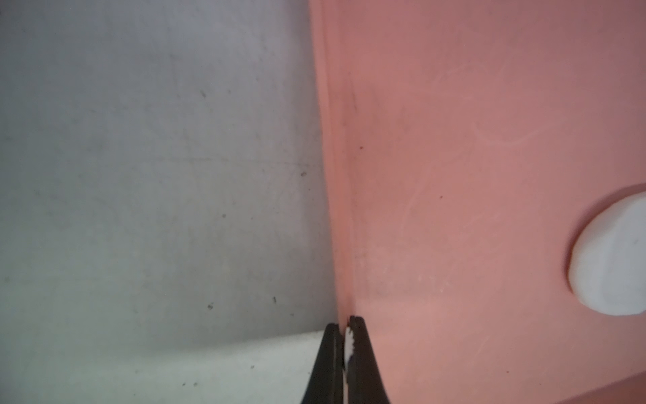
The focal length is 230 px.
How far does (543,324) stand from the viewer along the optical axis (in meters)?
0.123

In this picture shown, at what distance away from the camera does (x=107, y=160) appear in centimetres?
6.8

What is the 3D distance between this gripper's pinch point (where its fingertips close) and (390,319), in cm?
2.9

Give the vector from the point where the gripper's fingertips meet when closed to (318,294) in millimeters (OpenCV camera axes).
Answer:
(-4, -13, 1)

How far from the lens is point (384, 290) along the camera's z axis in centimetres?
9.8

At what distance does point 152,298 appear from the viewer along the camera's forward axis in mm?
82

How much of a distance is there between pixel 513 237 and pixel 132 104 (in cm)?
15.3

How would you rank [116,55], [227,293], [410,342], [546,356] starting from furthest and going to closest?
[546,356]
[410,342]
[227,293]
[116,55]

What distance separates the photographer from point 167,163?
0.072 meters

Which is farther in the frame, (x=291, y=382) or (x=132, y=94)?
(x=291, y=382)

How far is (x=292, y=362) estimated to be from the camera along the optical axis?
0.103 metres

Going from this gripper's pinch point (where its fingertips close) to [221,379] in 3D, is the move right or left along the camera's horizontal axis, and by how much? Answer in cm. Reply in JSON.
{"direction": "left", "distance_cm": 4.7}

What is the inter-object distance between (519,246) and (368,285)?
0.074 m

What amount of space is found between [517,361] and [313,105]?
0.555 feet

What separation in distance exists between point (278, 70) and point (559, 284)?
0.537ft

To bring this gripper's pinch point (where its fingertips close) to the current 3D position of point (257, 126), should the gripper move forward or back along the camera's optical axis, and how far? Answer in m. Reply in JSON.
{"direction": "back", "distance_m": 0.022}

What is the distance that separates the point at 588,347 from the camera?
0.135 metres

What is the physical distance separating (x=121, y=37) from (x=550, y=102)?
147mm

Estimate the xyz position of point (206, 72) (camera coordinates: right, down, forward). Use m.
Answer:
(-0.037, -0.036, 0.067)

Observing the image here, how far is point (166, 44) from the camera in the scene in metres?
0.064

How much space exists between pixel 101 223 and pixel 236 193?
0.042 meters

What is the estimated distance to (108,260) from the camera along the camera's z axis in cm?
7.6

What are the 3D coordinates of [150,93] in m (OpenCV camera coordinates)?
(-0.052, -0.030, 0.066)

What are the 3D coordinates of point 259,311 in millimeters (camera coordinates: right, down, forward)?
(-28, 42, 93)

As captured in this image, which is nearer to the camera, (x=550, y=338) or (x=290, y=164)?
(x=290, y=164)

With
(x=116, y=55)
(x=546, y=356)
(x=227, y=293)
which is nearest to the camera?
(x=116, y=55)

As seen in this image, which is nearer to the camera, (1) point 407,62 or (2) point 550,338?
(1) point 407,62
